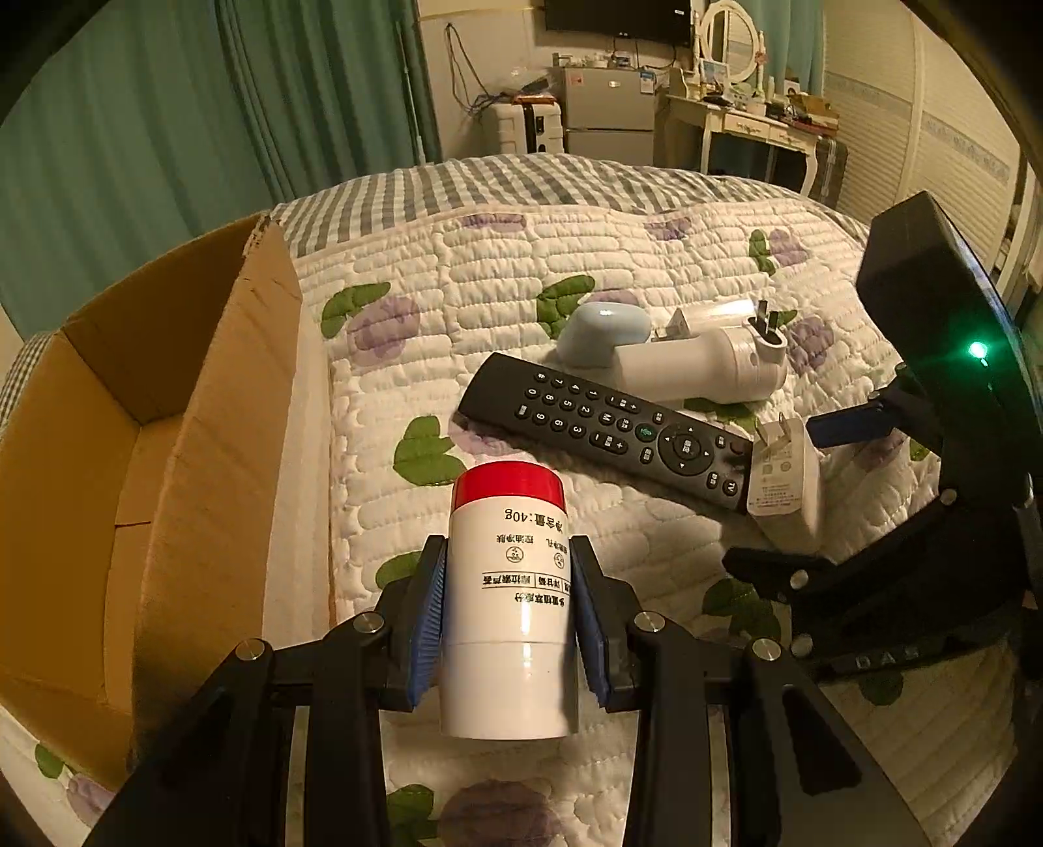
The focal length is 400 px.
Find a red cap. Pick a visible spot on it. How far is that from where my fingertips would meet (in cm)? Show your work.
Where the fingertips would meet: pixel (504, 550), depth ≈ 13.1 cm
Red cap: pixel (508, 483), depth ≈ 10.5 cm
Ahead = object depth − fingertip depth = 10.5 − 13.1 = -2.6 cm
Right of the fingertips ≈ 0.1 cm
Down from the fingertips ≈ -2.5 cm
Total distance = √(ahead² + right² + down²) = √((-2.6)² + 0.1² + (-2.5)²) = 3.6 cm
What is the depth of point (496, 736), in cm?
7.2
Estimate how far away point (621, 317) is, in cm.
19.5
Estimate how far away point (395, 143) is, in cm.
148.1
